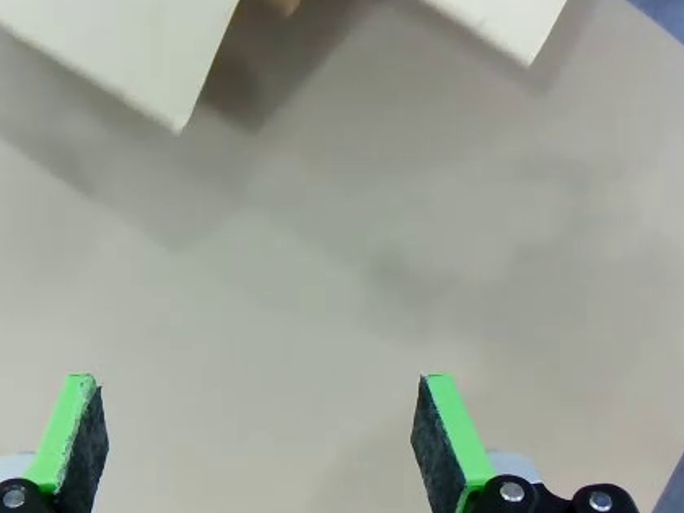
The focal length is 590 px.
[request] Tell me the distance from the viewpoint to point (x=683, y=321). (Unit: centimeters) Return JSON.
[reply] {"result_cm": 40.3}
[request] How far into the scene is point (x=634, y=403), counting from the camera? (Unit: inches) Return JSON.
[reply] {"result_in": 15.4}
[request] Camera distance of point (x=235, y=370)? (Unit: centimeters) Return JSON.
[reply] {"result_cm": 36.9}
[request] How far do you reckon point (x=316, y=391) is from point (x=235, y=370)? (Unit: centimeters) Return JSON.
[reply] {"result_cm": 5.4}
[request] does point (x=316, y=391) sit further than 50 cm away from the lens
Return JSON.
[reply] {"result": false}
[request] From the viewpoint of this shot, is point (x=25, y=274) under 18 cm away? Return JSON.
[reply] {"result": false}
